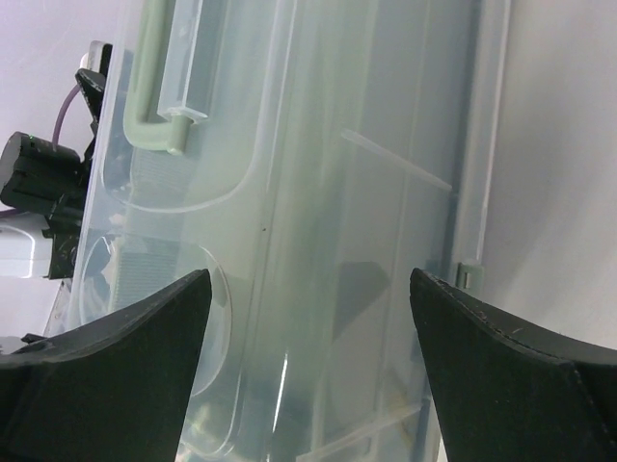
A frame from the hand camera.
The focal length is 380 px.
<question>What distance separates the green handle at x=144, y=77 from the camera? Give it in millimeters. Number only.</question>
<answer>203</answer>
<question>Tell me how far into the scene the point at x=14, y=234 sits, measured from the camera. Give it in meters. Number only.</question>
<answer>0.36</answer>
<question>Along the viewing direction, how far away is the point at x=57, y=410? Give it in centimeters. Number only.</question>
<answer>6</answer>
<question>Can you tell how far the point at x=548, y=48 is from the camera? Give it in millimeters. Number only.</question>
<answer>267</answer>
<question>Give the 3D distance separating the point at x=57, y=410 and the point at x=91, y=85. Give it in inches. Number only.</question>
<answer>13</answer>
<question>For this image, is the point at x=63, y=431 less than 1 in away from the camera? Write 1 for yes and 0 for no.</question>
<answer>0</answer>
